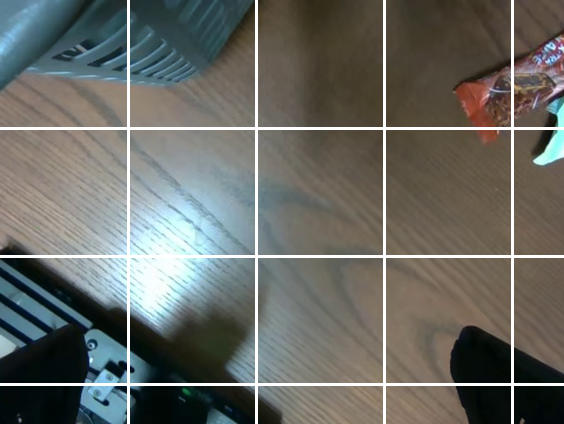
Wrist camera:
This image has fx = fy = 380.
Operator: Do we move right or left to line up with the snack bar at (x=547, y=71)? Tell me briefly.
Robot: right
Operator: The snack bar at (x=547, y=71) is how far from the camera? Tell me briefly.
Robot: Roughly 30.2 centimetres from the viewpoint.
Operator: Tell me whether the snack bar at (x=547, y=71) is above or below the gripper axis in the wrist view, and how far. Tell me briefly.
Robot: 4.1 centimetres up in the wrist view.
